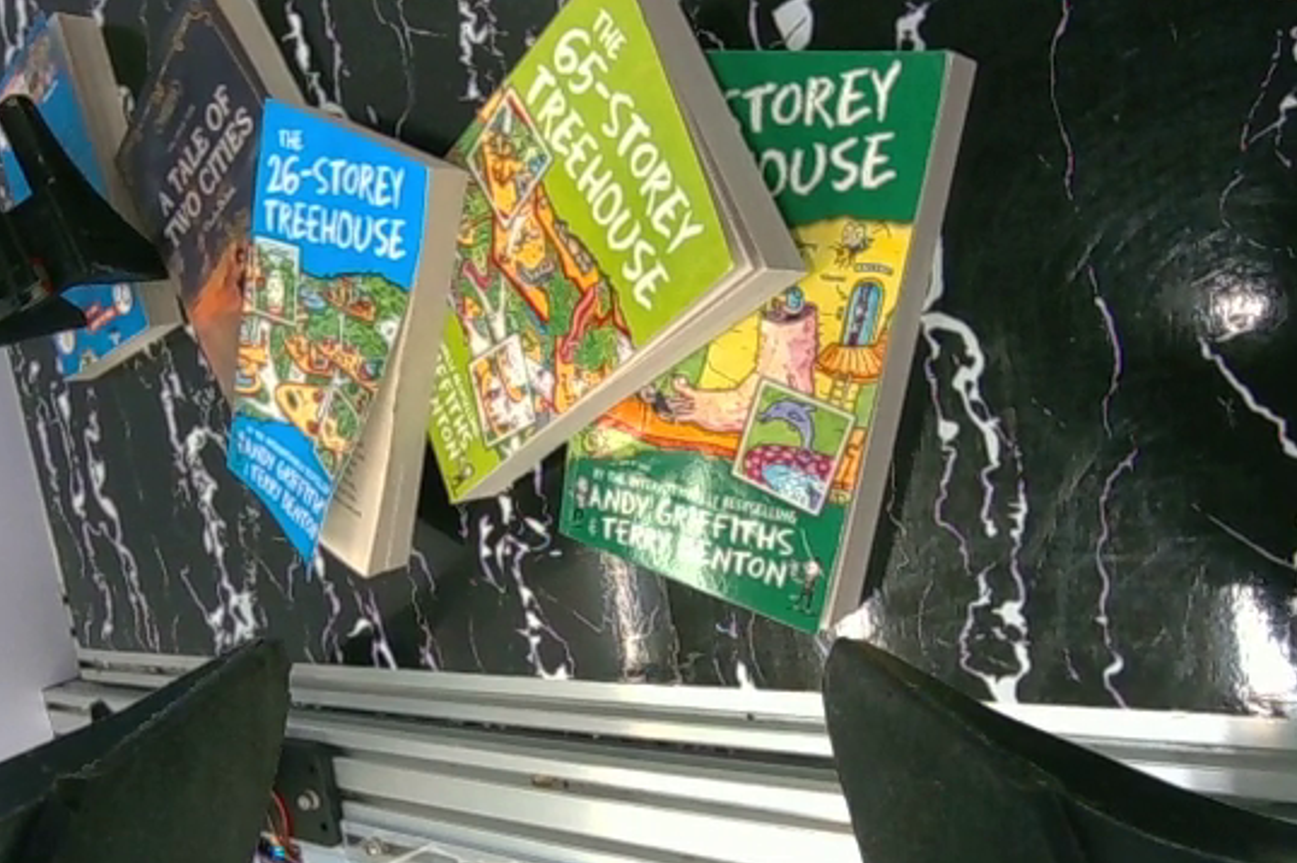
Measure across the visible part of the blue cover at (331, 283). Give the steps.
Actual span: about 20.0 cm
Opposite edges: (302, 555), (348, 126)
Span in the image = sqrt((348 - 302)^2 + (555 - 126)^2) = 431 px
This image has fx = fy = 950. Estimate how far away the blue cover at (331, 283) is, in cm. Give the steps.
Distance from the camera = focal length * actual span / span in the image = 950 * 20.0 / 431 = 44.1 cm
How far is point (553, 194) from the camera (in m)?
0.359
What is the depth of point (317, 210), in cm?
43.4
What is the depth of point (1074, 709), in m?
0.329
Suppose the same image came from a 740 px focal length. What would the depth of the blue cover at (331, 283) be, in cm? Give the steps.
Distance from the camera = focal length * actual span / span in the image = 740 * 20.0 / 431 = 34.3 cm
